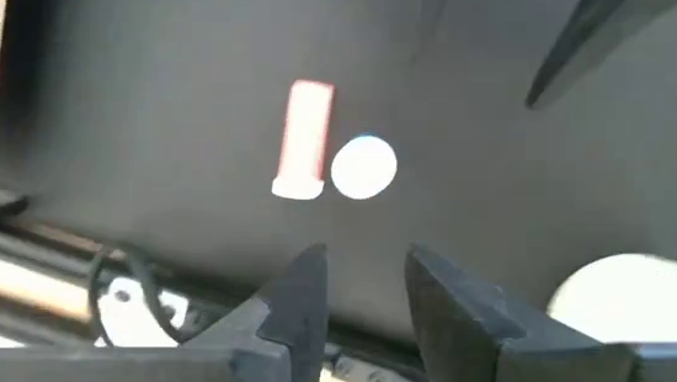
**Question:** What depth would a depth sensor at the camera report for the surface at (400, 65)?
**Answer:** 23.5 centimeters

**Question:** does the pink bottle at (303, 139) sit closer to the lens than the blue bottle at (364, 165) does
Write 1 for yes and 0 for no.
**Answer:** 0

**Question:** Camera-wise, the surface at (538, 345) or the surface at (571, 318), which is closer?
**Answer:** the surface at (538, 345)

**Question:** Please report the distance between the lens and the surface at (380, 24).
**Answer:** 23.1 centimeters

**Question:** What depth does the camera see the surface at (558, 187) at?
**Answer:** 24.7 centimeters

